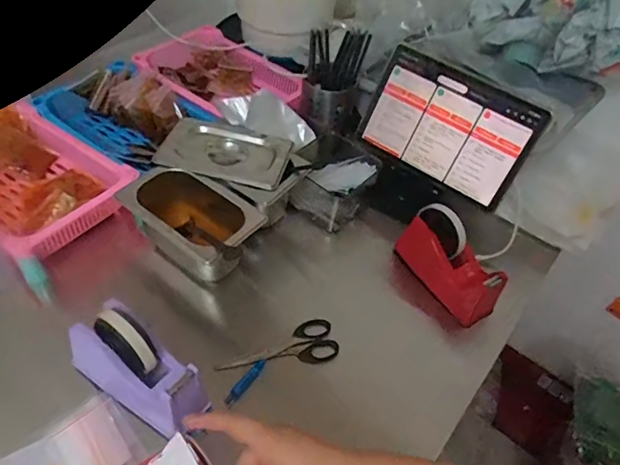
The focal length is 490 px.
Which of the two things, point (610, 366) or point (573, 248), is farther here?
point (610, 366)

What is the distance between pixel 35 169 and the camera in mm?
776

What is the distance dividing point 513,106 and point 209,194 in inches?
17.08

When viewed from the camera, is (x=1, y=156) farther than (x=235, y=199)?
Yes

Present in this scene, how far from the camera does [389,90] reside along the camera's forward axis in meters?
0.757

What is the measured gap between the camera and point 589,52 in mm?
716

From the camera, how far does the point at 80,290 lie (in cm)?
69.9

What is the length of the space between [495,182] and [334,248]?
0.837 feet

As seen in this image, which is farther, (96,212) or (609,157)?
(609,157)

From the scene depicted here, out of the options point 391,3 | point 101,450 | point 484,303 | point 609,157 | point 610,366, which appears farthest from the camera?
point 610,366

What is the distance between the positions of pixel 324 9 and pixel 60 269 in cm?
70.9

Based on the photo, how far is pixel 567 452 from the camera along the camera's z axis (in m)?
1.022

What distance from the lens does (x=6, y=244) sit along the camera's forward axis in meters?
0.596

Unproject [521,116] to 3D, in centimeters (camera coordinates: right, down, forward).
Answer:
(29.2, -16.0, 67.4)

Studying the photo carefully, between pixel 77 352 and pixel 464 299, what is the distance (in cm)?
48.4

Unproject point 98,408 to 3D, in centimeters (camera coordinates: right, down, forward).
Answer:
(-23.2, 19.3, 53.5)

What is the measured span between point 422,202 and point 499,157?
14.8 centimetres

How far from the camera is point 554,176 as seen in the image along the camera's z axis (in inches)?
30.23

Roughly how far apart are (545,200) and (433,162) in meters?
0.185

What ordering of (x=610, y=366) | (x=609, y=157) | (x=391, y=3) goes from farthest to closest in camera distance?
(x=610, y=366), (x=609, y=157), (x=391, y=3)

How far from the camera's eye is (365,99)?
852 mm

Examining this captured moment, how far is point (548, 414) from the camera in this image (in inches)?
50.47

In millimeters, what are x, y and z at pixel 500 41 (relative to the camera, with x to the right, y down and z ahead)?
(302, -302, 773)
